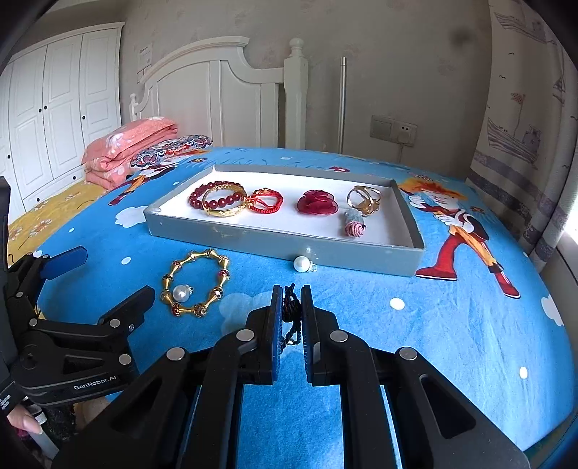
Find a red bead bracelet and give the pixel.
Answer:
[213,204]

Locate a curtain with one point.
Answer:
[523, 126]

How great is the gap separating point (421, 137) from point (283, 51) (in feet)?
2.158

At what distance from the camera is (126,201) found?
0.321 metres

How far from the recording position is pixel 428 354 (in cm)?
11.8

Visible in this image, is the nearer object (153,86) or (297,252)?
(297,252)

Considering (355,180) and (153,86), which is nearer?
(355,180)

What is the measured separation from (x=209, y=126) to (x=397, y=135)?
2.969 ft

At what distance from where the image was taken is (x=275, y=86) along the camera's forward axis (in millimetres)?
753

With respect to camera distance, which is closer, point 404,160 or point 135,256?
point 135,256

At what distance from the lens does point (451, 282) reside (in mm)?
172

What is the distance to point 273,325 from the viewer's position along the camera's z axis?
8.3 cm

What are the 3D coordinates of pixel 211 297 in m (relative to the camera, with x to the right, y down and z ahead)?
(-0.061, 0.045, 0.160)

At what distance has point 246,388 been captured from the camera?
0.353ft

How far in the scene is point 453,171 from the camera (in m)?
0.642

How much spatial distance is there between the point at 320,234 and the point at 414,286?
109mm

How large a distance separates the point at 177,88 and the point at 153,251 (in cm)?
129.0

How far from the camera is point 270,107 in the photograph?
81.9 cm

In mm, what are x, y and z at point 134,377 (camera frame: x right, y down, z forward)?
(-79, 70, 75)
